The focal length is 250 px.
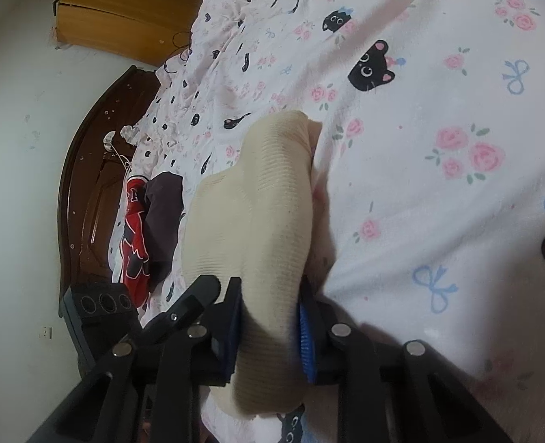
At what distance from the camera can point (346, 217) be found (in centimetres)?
10.2

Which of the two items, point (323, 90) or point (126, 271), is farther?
point (126, 271)

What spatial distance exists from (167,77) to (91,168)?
71.8cm

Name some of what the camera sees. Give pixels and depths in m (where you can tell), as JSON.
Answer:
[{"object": "wooden cabinet", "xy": [128, 18]}, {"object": "wooden headboard", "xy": [84, 197], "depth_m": 1.187}]

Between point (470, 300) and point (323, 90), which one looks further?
point (323, 90)

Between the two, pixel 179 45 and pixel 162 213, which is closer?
pixel 162 213

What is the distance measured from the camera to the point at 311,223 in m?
0.11

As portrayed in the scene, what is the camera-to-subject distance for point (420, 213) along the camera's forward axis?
78 millimetres

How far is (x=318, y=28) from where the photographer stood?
16.9 cm

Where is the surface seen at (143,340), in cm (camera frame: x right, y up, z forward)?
(-8.2, -7.6, 13.1)

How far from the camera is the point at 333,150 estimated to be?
0.12 meters

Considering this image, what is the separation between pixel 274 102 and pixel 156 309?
0.36 meters

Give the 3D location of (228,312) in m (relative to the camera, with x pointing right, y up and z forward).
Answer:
(-0.017, -0.035, 0.091)

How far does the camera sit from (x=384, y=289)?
0.266 ft

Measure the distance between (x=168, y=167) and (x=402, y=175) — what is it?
0.65 meters

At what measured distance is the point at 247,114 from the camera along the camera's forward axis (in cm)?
24.9

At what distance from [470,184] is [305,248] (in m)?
0.07

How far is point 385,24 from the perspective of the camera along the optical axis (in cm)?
10.0
